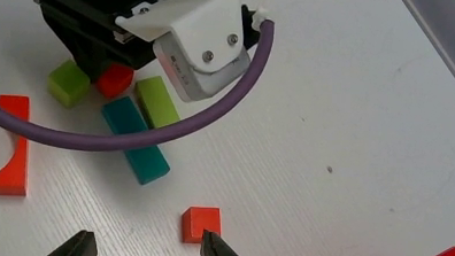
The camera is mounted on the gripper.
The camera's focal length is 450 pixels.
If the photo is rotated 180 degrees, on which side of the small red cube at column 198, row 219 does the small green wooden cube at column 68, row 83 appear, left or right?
right
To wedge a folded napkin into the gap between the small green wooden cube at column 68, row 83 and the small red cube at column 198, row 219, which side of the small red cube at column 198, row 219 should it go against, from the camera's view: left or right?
left
